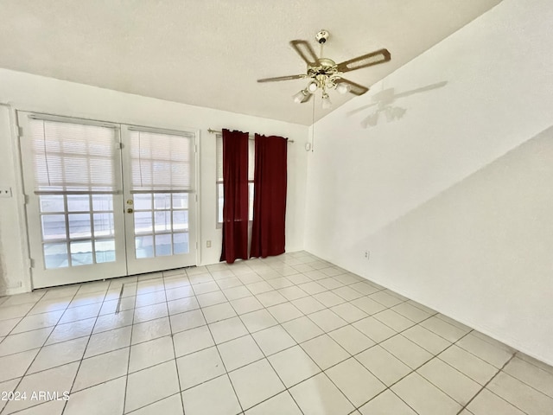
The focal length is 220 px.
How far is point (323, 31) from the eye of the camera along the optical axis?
2094 millimetres

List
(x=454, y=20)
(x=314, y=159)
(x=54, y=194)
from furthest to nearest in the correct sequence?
1. (x=314, y=159)
2. (x=54, y=194)
3. (x=454, y=20)

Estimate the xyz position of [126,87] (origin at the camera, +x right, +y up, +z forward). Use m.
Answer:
(-1.90, 1.52, 2.77)

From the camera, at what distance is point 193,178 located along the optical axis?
3.41m

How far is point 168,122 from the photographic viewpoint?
314cm

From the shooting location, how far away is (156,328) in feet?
6.85

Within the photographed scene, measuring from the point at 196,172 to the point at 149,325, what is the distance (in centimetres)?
212

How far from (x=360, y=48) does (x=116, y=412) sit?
3635 millimetres

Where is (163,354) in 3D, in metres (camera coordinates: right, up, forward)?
(-0.92, -1.19, 1.77)

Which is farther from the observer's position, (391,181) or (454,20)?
(391,181)

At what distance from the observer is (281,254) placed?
14.2 feet

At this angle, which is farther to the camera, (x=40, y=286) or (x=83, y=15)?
(x=40, y=286)

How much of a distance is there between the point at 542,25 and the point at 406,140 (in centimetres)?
126

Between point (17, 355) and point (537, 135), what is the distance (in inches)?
179

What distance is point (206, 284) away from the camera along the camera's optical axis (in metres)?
2.99

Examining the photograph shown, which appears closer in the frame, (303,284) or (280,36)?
(280,36)

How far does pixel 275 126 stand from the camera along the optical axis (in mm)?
3984

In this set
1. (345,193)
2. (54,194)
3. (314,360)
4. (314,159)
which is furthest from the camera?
(314,159)

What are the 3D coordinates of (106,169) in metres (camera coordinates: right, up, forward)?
(-2.22, 0.49, 2.86)

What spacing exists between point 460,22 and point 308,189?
296 centimetres

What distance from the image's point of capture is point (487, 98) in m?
2.05

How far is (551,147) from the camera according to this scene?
174 centimetres

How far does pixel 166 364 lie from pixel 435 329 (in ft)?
8.14
